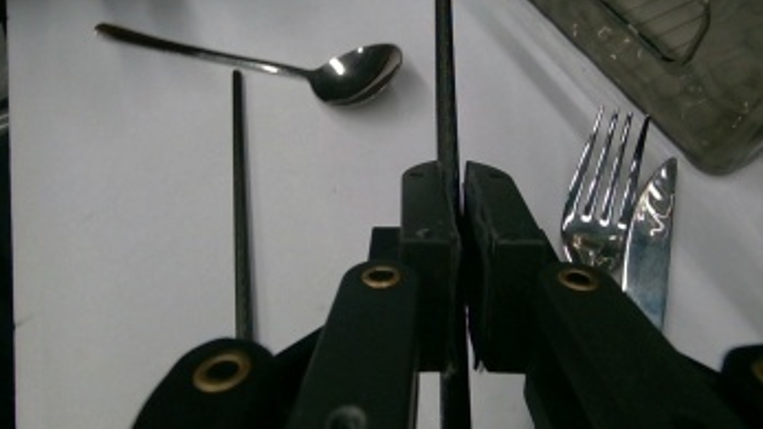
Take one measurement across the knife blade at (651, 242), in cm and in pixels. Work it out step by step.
Physical size ≈ 1.4 cm
Edges: (628, 241), (670, 244)
Size in pixels = √((670 − 628)² + (244 − 241)²) = 42 px
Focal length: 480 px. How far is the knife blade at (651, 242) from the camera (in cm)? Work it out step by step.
Depth = focal length × physical size ÷ size in pixels = 480 × 1.4 ÷ 42 = 16.0 cm
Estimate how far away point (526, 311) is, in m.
0.072
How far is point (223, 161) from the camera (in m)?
0.211
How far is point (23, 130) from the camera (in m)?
0.234
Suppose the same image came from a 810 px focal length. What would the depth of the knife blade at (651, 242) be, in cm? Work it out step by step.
Depth = focal length × physical size ÷ size in pixels = 810 × 1.4 ÷ 42 = 27.0 cm
